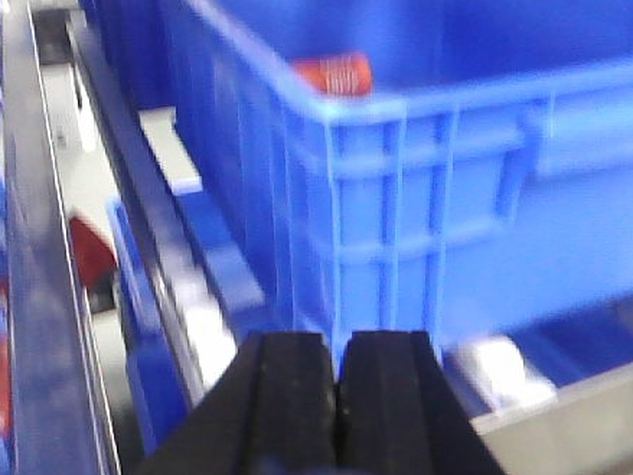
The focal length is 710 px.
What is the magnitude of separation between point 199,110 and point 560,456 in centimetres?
34.8

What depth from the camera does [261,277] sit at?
45.8 cm

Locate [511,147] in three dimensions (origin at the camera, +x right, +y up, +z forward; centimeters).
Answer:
(9.5, 4.4, 34.3)

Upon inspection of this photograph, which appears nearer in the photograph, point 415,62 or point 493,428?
point 493,428

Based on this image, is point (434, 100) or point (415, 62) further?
point (415, 62)

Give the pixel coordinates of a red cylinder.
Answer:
(336, 78)

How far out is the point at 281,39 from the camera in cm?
68.9

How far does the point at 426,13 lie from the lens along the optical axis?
2.391ft

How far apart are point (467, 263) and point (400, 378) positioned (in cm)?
28.8

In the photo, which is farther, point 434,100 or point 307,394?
point 434,100

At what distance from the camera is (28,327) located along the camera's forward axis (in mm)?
392

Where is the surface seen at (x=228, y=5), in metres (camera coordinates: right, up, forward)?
(-0.083, 0.218, 0.651)

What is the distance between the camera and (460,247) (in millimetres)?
372

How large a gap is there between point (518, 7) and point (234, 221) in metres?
0.33

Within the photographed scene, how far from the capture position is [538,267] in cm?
39.8

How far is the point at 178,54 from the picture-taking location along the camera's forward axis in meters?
0.58

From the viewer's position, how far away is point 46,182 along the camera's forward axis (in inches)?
21.16

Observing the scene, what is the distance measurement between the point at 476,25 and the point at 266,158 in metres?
0.37

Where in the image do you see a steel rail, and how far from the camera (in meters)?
(629, 394), 0.378 meters
